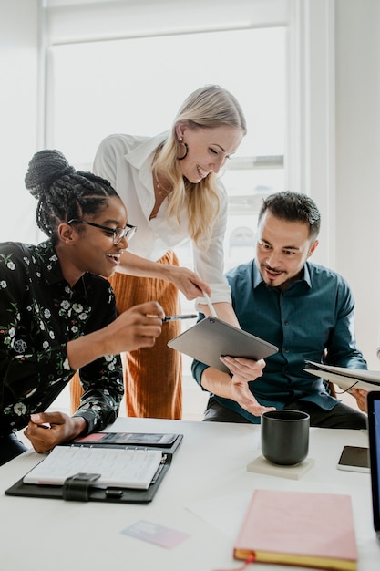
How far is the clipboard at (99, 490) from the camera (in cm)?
88.6
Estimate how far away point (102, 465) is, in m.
0.979
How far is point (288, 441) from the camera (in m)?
1.019
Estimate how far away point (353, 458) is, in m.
1.059
